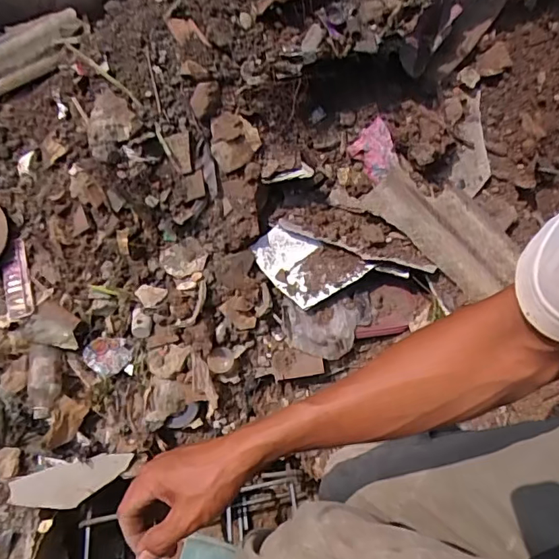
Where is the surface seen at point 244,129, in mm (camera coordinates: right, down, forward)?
(-55, -235, 804)

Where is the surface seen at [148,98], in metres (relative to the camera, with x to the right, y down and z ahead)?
(-0.206, -0.284, 0.811)

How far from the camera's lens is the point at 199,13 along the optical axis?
2.640ft

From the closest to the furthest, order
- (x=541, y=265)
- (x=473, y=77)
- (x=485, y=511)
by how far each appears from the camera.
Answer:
(x=541, y=265), (x=485, y=511), (x=473, y=77)

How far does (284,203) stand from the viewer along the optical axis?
0.866 metres

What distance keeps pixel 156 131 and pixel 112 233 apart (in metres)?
0.196

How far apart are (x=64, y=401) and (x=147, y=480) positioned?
49.3cm

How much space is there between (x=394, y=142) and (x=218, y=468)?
610mm

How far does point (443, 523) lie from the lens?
522mm

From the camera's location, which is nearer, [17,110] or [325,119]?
[325,119]

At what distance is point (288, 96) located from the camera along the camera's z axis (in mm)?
765

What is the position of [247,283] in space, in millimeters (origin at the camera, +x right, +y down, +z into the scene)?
(-54, 8, 842)

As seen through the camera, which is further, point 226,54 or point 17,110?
point 17,110

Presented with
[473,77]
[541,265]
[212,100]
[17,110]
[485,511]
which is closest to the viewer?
[541,265]

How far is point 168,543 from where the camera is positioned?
40.8 centimetres

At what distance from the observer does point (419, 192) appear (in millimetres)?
813

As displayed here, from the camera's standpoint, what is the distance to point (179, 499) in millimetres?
407

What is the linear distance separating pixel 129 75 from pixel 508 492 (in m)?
0.796

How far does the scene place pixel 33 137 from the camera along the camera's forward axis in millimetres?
994

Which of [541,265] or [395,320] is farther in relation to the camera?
[395,320]

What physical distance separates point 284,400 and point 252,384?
0.066m

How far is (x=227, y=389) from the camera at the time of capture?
86.0 centimetres

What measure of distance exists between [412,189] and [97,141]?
1.665 feet
